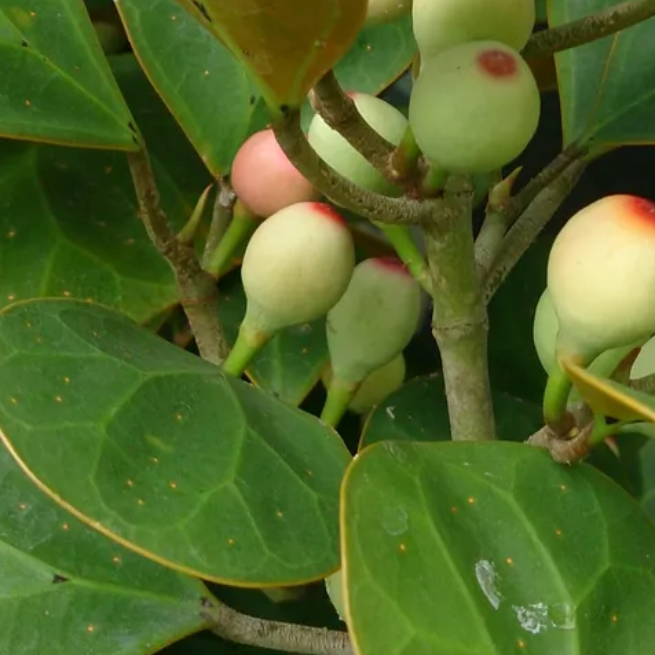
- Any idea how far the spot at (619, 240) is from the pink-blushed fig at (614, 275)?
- 0.3 cm
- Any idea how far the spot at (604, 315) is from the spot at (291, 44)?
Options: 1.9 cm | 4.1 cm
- 4.1 cm
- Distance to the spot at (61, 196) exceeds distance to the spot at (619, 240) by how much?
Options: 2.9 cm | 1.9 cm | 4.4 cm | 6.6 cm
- 6.6 cm
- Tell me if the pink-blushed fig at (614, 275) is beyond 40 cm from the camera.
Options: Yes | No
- No
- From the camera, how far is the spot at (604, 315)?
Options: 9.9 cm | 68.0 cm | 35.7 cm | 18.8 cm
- 18.8 cm
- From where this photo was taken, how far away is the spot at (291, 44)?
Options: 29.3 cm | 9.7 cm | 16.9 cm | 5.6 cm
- 16.9 cm
